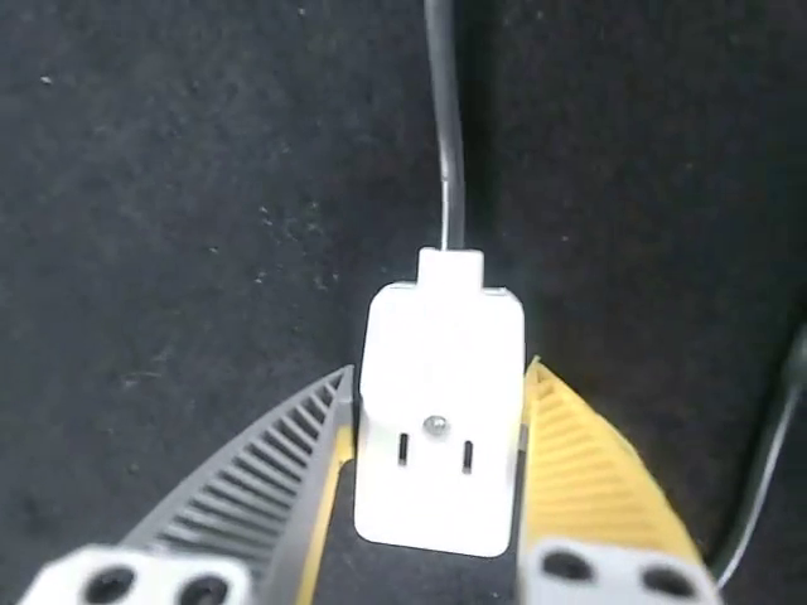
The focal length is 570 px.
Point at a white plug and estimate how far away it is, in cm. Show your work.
Location: (441, 385)
Opposite edges: (427, 547), (453, 250)
Span in pixels = √((453 - 427)² + (547 - 250)²) = 298 px
Actual span ≈ 5.5 cm
Distance from the camera = focal length × actual span / span in pixels = 570 × 5.5 / 298 = 10.5 cm
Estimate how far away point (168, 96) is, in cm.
11.2
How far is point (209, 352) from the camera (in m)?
0.126
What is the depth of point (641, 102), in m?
0.099
